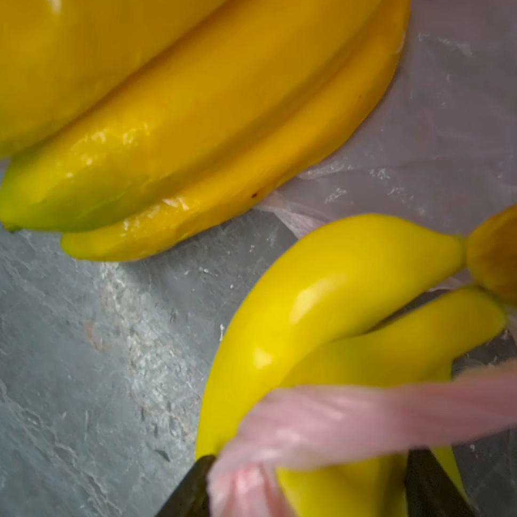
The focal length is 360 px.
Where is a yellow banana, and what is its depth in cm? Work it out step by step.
Position in the image: (232, 187)
Endpoints: (111, 260), (404, 33)
Apparent size = √((404 - 111)² + (260 - 33)²) = 371 px
Physical size ≈ 14.0 cm
Depth = focal length × physical size / apparent size = 360 × 14.0 / 371 = 13.6 cm
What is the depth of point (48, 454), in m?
0.15
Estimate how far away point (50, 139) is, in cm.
9.5
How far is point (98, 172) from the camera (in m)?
0.10
